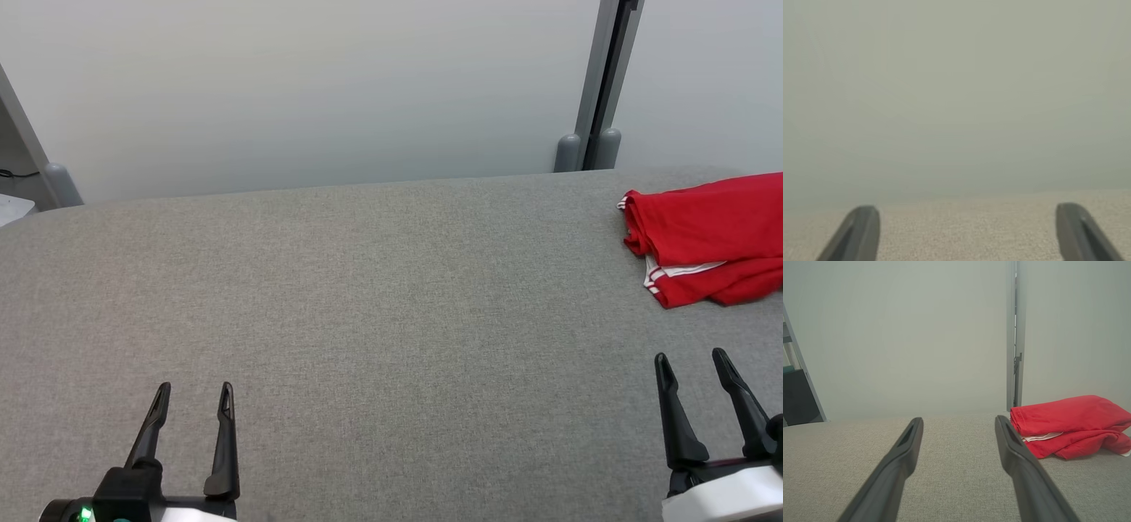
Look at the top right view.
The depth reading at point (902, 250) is 42.2 centimetres.
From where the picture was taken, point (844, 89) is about 80.8 centimetres away.
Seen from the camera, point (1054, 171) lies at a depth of 85.9 centimetres.
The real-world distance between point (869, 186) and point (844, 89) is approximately 18.6 centimetres.
